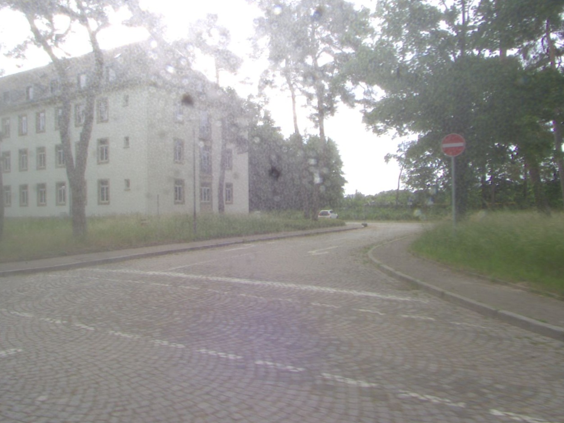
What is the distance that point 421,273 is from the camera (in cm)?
1054

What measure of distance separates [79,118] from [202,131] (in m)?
11.6

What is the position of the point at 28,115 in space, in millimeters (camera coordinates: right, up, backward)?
(-25840, 9383, -42975)

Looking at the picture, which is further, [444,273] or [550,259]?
[444,273]

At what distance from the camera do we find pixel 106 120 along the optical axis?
125ft

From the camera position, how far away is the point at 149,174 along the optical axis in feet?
118

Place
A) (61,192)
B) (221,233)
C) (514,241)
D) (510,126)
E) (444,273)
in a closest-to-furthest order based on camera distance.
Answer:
1. (514,241)
2. (444,273)
3. (510,126)
4. (221,233)
5. (61,192)

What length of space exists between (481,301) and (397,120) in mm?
9041

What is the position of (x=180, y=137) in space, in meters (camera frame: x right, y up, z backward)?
(-9.34, 6.55, -39.83)

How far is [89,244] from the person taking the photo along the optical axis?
15416mm

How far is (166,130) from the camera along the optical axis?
38059 mm

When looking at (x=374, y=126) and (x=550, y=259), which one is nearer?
(x=550, y=259)

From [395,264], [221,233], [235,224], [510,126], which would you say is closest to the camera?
[395,264]

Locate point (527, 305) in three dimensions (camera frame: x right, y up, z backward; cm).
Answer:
(373, -139, -722)

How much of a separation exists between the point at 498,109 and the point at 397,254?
628 centimetres

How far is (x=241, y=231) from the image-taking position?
24.2 meters

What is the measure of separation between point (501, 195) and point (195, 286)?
3261 inches

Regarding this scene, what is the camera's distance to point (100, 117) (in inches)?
1520

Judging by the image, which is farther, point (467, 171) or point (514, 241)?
point (467, 171)

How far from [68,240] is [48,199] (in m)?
31.0

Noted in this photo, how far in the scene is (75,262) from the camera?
12337 millimetres

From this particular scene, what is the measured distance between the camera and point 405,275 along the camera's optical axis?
33.6ft

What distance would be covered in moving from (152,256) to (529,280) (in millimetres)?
11107
